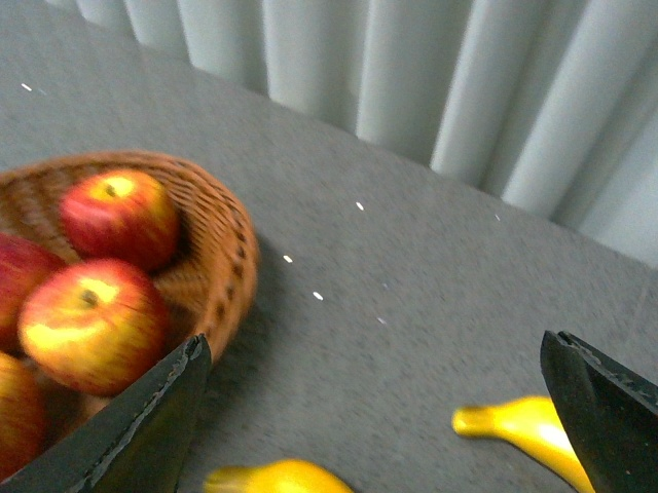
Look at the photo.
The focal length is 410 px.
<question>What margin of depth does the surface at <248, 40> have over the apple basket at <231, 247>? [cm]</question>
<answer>24 centimeters.</answer>
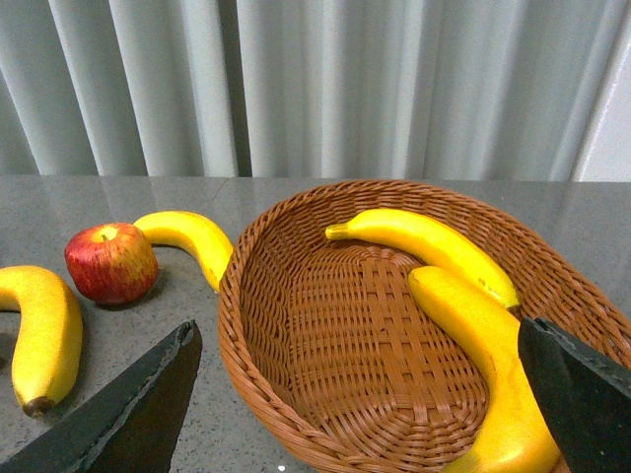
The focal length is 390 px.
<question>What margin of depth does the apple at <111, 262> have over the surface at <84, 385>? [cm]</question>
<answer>5 centimeters.</answer>
